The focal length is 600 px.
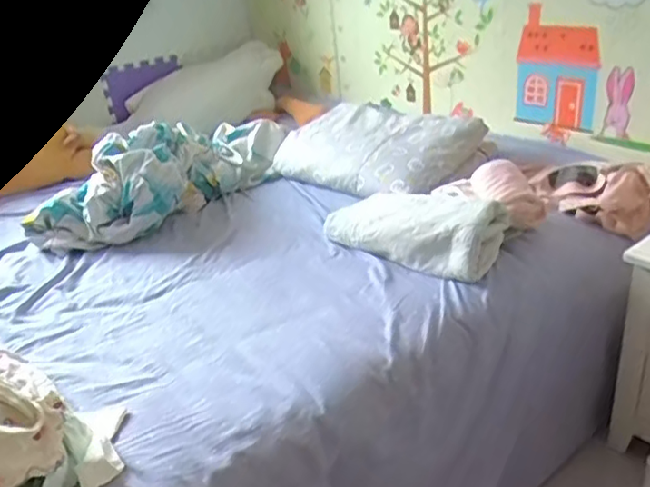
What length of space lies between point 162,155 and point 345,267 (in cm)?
52.3

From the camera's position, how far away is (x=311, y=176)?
1580 mm

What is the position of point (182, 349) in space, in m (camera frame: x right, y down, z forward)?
(-0.239, 0.178, 1.012)

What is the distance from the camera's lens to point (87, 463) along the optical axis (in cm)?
74.8

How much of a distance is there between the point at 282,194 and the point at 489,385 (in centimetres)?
78.3

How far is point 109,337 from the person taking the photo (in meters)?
1.069

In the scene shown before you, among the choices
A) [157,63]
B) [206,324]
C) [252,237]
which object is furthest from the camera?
[157,63]

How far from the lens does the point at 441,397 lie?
3.299 feet

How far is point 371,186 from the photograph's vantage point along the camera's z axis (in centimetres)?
145.0

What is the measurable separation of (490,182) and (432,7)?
0.675 meters

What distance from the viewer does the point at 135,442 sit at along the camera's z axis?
81.3 centimetres

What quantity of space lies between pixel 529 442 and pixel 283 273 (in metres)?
0.566

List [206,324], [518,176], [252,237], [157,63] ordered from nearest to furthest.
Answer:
[206,324] < [518,176] < [252,237] < [157,63]

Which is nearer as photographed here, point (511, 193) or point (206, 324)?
point (206, 324)

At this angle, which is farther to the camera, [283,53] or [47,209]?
[283,53]

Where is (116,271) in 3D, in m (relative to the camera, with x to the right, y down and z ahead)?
(-0.454, 0.060, 1.309)

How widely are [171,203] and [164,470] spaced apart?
752 millimetres

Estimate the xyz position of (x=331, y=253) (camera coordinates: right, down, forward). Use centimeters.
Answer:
(1.4, 2.2, 128.0)

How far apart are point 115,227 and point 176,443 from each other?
70.3 cm

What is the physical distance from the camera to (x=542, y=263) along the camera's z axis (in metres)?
1.276

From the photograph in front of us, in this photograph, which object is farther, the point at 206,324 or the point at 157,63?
the point at 157,63

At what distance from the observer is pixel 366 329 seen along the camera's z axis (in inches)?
40.21

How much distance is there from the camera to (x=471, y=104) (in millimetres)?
1766
